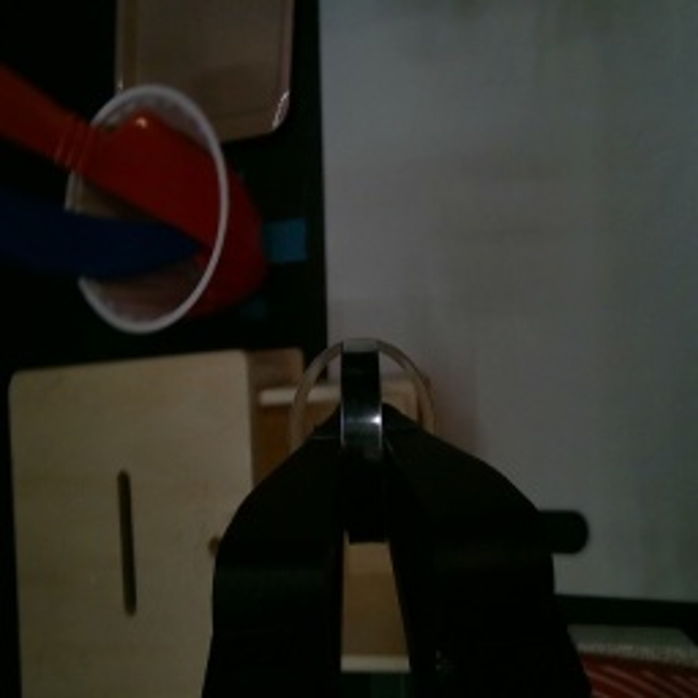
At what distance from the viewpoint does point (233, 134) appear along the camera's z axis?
0.920 ft

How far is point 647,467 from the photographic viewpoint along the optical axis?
236 millimetres

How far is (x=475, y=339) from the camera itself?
25.4cm

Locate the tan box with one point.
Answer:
[137,505]

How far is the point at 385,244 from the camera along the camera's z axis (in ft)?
0.86

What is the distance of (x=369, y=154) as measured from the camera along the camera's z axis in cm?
26.5

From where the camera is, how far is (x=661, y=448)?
235 millimetres

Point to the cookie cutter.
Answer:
(355, 407)

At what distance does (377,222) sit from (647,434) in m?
0.18

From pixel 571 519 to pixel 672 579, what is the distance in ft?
0.18

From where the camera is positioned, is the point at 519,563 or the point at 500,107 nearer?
the point at 519,563

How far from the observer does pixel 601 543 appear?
241mm

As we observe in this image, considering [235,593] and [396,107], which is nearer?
[235,593]

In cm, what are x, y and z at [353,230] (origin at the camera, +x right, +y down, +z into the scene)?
(0.2, -5.7, 26.7)

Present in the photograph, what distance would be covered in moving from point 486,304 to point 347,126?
119 mm

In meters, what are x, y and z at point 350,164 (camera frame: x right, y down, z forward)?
(0.000, -0.088, 0.267)

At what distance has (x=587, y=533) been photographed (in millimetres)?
243

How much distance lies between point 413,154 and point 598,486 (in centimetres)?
18.1
